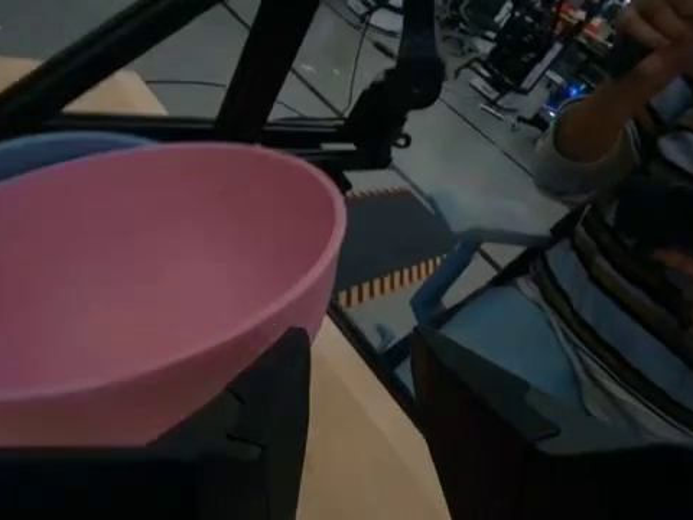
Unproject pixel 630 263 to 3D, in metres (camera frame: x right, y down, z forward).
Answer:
(0.364, 0.005, 0.616)

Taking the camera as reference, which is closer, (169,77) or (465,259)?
(465,259)

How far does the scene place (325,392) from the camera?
33.6cm

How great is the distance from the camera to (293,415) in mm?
77

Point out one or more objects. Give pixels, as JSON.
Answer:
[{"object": "pink bowl", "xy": [104, 275]}]

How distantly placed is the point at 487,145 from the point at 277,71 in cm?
354.5

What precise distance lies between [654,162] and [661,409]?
0.31 metres

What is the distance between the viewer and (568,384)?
618 millimetres

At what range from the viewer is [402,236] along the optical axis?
200.4 cm

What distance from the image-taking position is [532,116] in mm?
4284

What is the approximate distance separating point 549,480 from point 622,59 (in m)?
0.55

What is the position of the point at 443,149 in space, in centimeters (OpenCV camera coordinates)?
(63.9, -73.0, 313.7)

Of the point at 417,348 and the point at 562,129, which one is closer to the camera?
the point at 417,348

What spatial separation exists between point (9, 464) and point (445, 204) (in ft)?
2.33

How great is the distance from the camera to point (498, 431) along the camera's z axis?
6.6cm

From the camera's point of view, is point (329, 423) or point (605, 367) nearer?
point (329, 423)

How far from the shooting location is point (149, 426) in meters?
0.11

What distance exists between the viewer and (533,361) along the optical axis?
62.1cm
